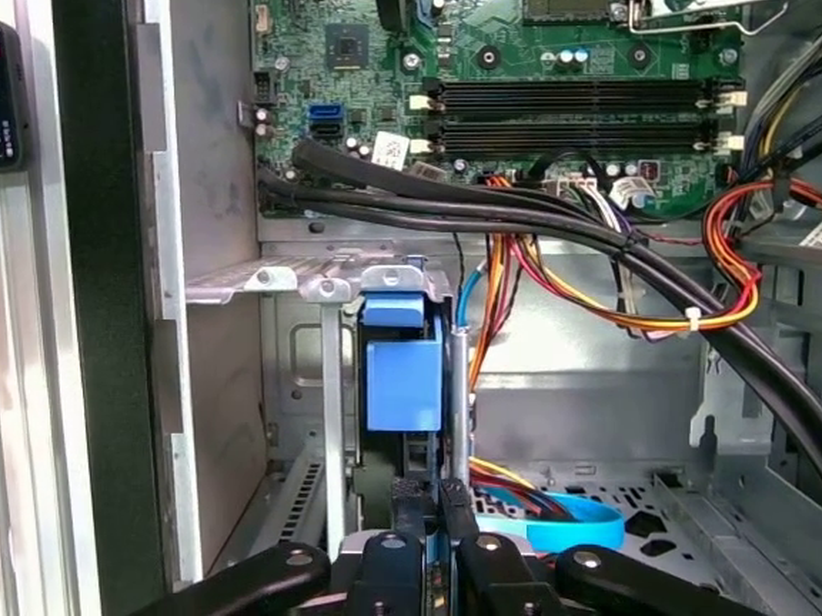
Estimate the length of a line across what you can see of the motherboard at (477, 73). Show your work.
True size ≈ 24.4 cm
Opposite edges: (254, 73), (737, 73)
Size in the image = 737 − 254 = 483 px
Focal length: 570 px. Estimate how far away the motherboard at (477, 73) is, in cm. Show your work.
Distance from the camera = focal length × true size / size in the image = 570 × 24.4 / 483 = 28.8 cm
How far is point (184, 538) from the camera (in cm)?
16.0
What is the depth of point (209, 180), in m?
0.24
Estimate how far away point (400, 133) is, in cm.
29.2
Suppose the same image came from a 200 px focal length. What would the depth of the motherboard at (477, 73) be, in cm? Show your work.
Distance from the camera = focal length × true size / size in the image = 200 × 24.4 / 483 = 10.1 cm
